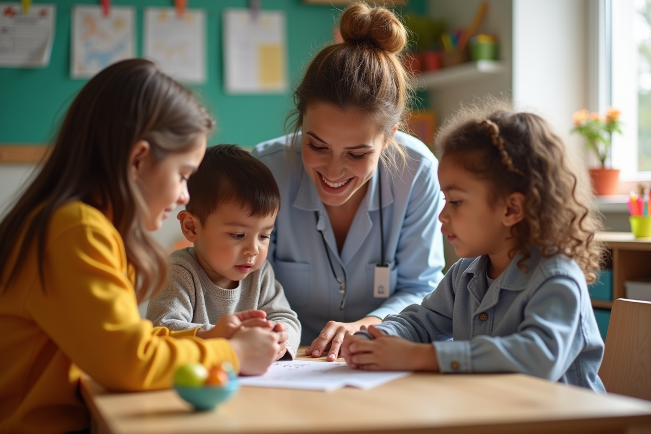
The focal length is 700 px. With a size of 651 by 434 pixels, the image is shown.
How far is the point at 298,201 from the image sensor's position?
1905 mm

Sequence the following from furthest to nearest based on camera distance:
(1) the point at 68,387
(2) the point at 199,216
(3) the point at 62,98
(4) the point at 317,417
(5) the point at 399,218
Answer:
1. (3) the point at 62,98
2. (5) the point at 399,218
3. (2) the point at 199,216
4. (1) the point at 68,387
5. (4) the point at 317,417

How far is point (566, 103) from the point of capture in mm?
3424

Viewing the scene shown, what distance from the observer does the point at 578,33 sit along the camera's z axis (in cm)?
344

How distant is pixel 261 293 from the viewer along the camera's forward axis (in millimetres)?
1664

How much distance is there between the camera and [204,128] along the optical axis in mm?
1212

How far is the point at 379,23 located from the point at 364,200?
47 cm

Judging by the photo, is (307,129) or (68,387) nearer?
(68,387)

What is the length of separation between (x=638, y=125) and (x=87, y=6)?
2.70 meters

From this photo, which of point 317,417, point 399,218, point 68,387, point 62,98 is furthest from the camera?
point 62,98

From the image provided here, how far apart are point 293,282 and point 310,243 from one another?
0.12 meters

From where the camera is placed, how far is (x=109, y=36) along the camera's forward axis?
344cm

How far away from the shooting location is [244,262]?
1582mm

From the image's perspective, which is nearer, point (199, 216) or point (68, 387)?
point (68, 387)

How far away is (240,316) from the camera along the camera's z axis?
49.9 inches

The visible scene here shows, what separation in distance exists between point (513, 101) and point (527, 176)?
2158 mm

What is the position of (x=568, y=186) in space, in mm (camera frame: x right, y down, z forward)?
(438, -54, 1260)

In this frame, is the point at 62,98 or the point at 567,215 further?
the point at 62,98

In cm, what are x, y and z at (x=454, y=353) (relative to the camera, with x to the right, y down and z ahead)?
(20, 21, 110)

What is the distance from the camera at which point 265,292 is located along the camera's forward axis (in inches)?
65.4

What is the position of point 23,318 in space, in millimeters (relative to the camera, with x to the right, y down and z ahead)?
(-459, 154, 1061)

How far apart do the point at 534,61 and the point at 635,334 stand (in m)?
2.27

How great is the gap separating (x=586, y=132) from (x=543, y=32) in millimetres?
605
